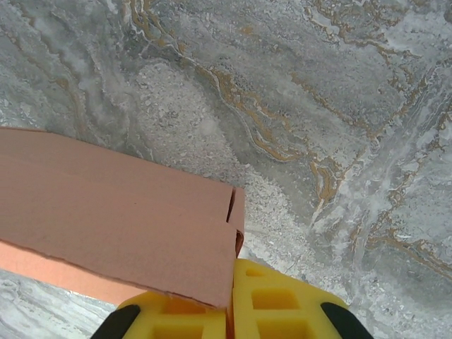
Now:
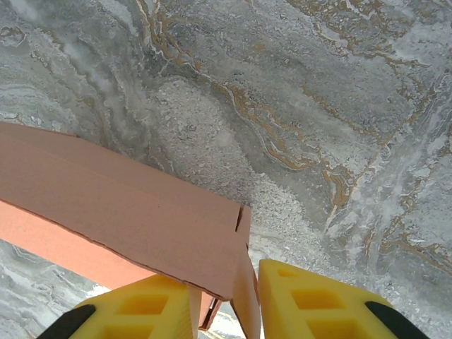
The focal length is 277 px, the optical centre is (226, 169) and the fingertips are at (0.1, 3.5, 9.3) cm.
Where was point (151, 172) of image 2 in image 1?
[129, 162]
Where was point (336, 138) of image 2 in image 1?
[325, 129]
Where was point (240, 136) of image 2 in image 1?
[225, 124]
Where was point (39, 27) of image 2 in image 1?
out of view
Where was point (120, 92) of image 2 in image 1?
[97, 73]
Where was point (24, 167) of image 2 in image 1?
out of view
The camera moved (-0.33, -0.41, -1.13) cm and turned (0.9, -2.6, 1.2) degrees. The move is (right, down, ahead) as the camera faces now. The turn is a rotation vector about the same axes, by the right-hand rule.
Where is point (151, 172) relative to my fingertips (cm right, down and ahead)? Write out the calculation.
Same point in image 1: (129, 162)
Lens distortion: small
Without the rotation = (129, 162) rotated by (-0.9, 2.6, -1.2) degrees = (143, 168)
Disparity in x = 143 - 151 = -8 px, too small to triangulate
Depth by eye ≈ 19.3 cm
Right of the camera = (x - centre x) · depth / focal length = (151 - 226) · 19.3 / 277 = -5.2 cm
Down from the camera = (y - centre y) · depth / focal length = (172 - 169) · 19.3 / 277 = 0.2 cm
Offset = (right, down, depth) - fingertips = (-5.2, 0.2, 19.3) - (0.1, 3.5, 9.3) = (-5.3, -3.3, 10.0) cm
If I closed now, would that point be between the fingertips? no
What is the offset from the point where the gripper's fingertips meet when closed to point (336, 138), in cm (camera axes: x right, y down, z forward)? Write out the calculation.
Same point in image 1: (325, 129)
Lens distortion: small
Without the rotation = (325, 129) rotated by (-0.9, 2.6, -1.2) degrees = (338, 131)
Disparity in y = 131 - 138 = -7 px, too small to triangulate
Depth by eye ≈ 20.5 cm
Right of the camera = (x - centre x) · depth / focal length = (336 - 226) · 20.5 / 277 = 8.1 cm
Down from the camera = (y - centre y) · depth / focal length = (138 - 169) · 20.5 / 277 = -2.3 cm
Offset = (right, down, depth) - fingertips = (8.1, -2.3, 20.5) - (0.1, 3.5, 9.3) = (8.0, -5.8, 11.2) cm
If I closed now, would that point be between the fingertips? no
